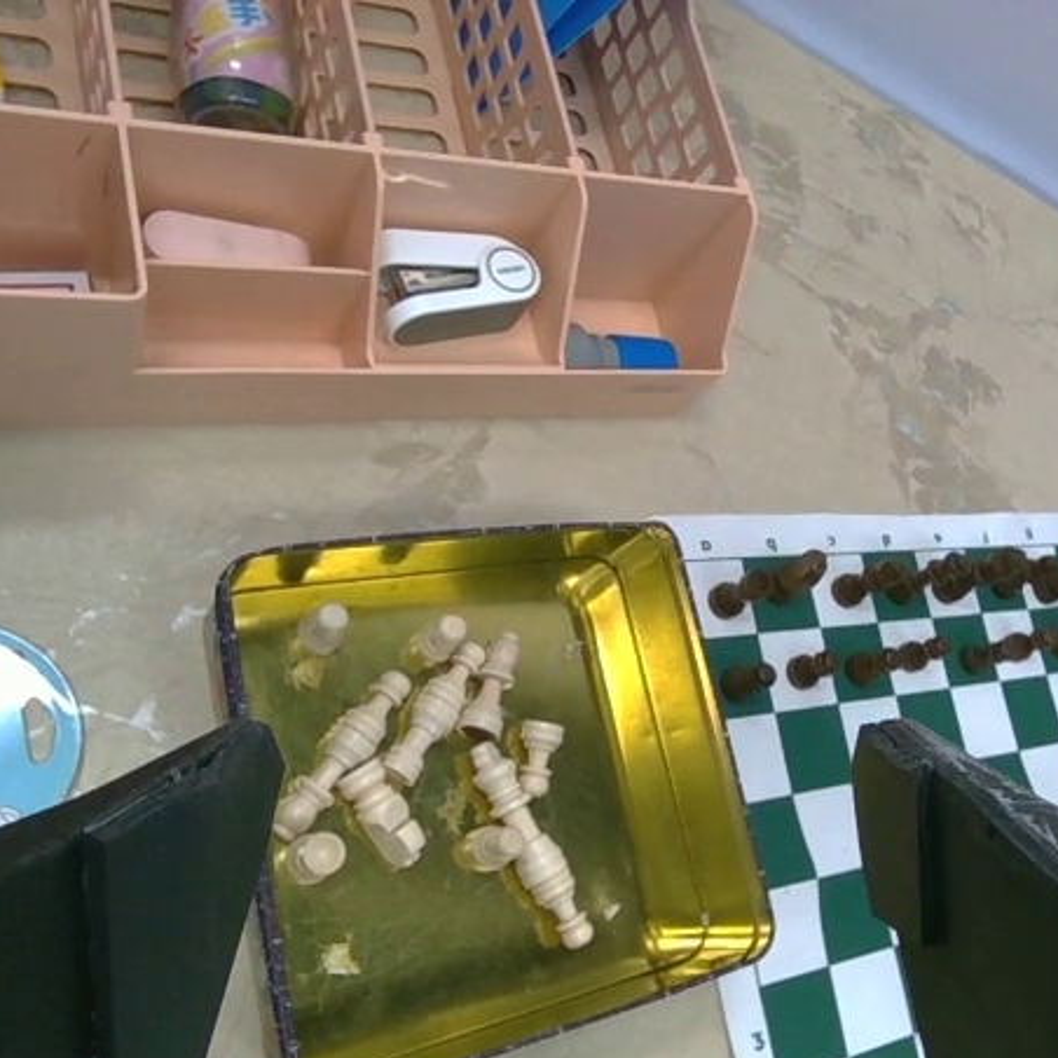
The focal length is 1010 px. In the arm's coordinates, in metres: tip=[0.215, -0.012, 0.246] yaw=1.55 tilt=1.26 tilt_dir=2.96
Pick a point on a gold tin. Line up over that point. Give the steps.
Gold tin: at (427, 977)
Where the gripper would land: (305, 873)
Offset right in the picture ≈ 0.048 m
Offset up in the picture ≈ -0.031 m
Picture right, in the arm's axes = (cos(yaw), sin(yaw)) = (cos(1.55), sin(1.55)) = (0.021, 1.000)
Picture up, in the arm's axes = (-sin(yaw), cos(yaw)) = (-1.000, 0.021)
Move = offset right · picture right + offset up · picture up = 0.048 · (0.021, 1.000) + (-0.031) · (-1.000, 0.021) = (0.032, 0.047) m
Goal = tip + move = (0.215, -0.012) + (0.032, 0.047) = (0.247, 0.035) m
Length of the move = √(0.032² + 0.047²) = 0.057 m
Already lined up (within 0.02 m)? 0.057 ≥ 0.02, so no
